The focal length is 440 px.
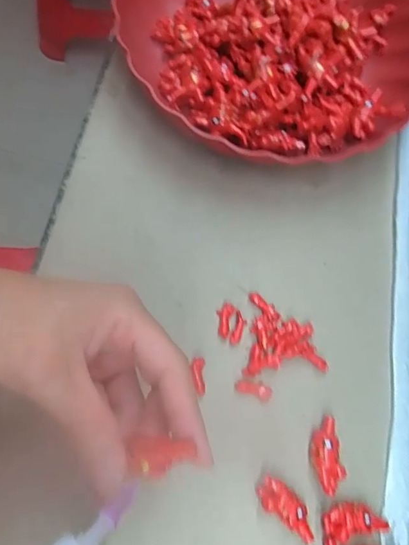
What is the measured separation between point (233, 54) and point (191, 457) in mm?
279

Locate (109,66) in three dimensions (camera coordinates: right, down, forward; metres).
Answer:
(-0.077, -0.167, 0.335)

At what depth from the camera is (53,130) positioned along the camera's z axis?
4.606ft

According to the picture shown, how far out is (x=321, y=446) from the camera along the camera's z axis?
11.39 inches

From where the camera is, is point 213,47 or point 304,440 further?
point 213,47

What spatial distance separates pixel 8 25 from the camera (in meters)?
1.190

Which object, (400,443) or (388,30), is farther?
(388,30)

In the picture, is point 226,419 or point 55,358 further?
point 226,419

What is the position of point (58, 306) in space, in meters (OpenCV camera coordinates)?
(-0.065, 0.014, 0.192)

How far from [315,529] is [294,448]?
0.143 ft

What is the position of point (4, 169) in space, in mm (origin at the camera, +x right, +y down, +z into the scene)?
(-564, -292, 1172)

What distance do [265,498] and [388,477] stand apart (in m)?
0.084

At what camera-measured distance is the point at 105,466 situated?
7.08 inches

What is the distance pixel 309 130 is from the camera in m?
0.330

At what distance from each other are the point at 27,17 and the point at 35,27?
0.134 feet

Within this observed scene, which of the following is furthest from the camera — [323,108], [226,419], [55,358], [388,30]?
[388,30]

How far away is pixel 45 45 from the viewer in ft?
3.745

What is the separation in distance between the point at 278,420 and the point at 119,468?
14.4cm

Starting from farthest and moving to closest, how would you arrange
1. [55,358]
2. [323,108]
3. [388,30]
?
[388,30], [323,108], [55,358]

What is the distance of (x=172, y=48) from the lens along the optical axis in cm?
34.1

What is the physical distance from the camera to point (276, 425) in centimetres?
29.8

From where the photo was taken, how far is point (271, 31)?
1.056 ft

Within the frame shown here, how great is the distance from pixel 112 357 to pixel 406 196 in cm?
26.0
